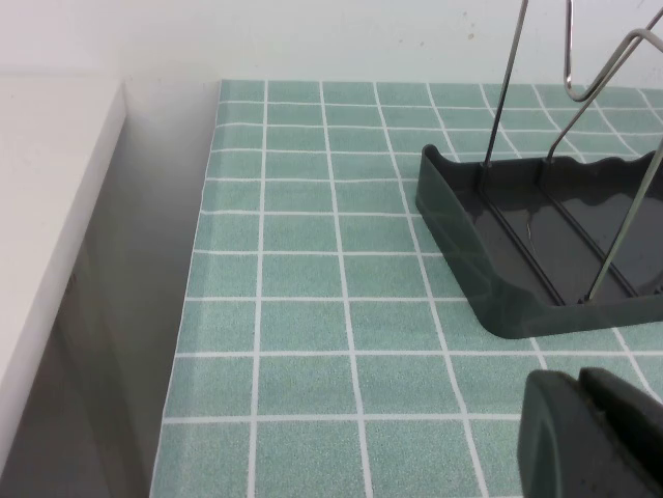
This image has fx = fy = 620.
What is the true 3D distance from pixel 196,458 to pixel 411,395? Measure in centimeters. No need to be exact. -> 11 cm
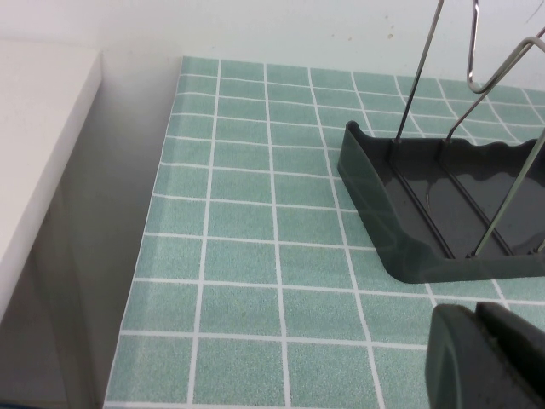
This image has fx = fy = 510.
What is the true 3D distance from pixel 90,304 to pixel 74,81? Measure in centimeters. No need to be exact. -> 44 cm
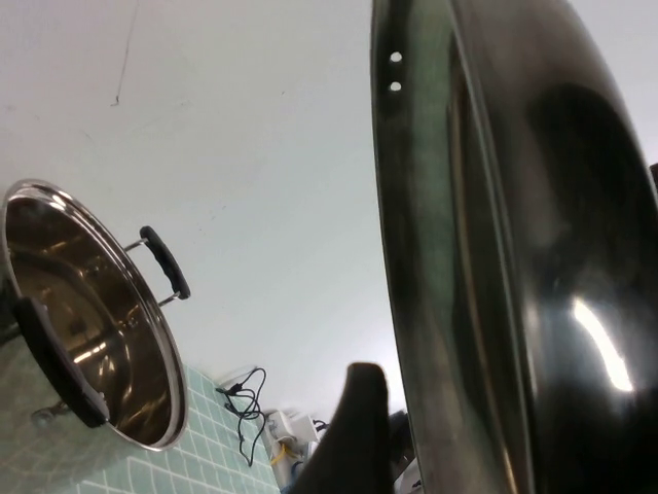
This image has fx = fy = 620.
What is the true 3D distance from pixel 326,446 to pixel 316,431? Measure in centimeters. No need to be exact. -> 121 cm
